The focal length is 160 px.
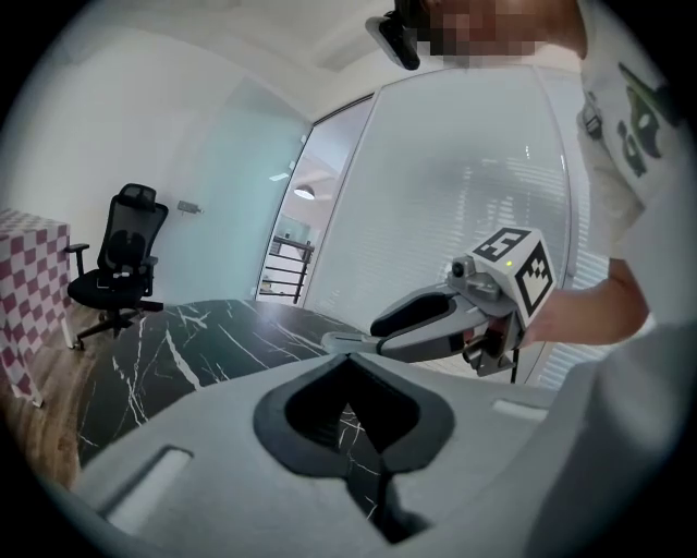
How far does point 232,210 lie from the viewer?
129.2 centimetres

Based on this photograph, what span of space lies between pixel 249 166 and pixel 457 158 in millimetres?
1677

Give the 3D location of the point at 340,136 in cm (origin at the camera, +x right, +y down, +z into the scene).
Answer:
(-10.0, -155.8, 149.1)

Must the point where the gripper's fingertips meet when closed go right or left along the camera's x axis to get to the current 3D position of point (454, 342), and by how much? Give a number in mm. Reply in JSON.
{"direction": "right", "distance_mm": 86}

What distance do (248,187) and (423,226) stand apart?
5.219 ft

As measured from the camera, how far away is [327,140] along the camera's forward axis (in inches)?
63.27

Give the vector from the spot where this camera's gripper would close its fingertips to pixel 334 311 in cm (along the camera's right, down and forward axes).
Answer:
(-8.6, 12.8, 75.7)

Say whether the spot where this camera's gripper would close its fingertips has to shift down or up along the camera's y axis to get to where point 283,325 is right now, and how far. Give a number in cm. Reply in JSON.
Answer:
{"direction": "down", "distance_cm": 10.9}

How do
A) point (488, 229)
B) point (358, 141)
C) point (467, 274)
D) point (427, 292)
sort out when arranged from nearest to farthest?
point (467, 274)
point (427, 292)
point (488, 229)
point (358, 141)

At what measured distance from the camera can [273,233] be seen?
1671 millimetres

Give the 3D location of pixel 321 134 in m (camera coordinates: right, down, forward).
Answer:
(-0.322, -1.674, 1.553)

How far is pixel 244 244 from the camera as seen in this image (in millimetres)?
1479

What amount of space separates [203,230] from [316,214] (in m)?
1.60

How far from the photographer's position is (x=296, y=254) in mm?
2346

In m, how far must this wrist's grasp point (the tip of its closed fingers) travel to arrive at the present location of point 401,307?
0.10

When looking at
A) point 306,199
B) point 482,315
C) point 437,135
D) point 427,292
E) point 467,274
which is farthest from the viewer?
point 306,199

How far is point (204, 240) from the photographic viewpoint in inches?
46.56

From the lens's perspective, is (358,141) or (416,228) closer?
(416,228)

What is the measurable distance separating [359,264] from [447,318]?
0.68 m

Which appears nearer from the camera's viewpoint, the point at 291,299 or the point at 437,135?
the point at 437,135

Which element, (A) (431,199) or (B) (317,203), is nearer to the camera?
(A) (431,199)

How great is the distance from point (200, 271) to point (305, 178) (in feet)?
6.20

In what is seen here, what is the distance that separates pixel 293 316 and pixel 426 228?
2.098 ft

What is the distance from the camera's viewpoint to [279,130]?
1.29 m

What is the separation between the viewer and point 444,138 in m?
0.57

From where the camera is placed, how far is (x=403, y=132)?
2.348 feet

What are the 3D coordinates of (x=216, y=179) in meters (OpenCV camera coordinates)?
(-1.176, -0.868, 1.086)
